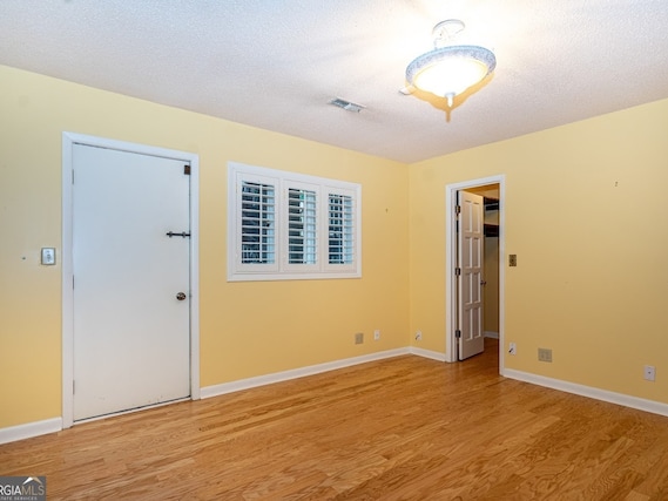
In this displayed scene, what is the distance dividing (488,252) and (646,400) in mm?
3421

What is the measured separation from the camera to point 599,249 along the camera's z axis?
11.0 ft

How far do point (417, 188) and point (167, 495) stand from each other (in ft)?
13.6

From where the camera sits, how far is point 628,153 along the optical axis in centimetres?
319

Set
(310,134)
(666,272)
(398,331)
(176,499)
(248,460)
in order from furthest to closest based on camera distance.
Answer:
(398,331)
(310,134)
(666,272)
(248,460)
(176,499)

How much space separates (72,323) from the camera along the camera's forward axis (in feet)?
9.58

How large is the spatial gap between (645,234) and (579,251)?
52 centimetres

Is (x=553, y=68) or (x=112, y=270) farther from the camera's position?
(x=112, y=270)

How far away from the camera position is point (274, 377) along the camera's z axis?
390cm

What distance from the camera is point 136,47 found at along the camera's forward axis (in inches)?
95.0

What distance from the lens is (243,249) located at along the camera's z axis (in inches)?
147

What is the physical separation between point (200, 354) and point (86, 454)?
1100 mm

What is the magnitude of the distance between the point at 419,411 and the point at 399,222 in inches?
100

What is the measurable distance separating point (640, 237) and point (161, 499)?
12.7 feet

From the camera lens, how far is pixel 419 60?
2061mm

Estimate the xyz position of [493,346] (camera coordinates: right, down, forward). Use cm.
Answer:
(228, 137, 543)

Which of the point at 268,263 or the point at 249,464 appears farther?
the point at 268,263

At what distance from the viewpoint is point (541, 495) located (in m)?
2.01

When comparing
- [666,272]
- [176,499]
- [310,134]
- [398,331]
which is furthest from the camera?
[398,331]

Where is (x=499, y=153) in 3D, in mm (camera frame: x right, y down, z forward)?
(1796, -1055, 4122)

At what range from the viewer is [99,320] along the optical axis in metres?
3.04

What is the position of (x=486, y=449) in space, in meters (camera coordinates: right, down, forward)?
(1.00, 1.31, 2.49)

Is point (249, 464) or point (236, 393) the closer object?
point (249, 464)
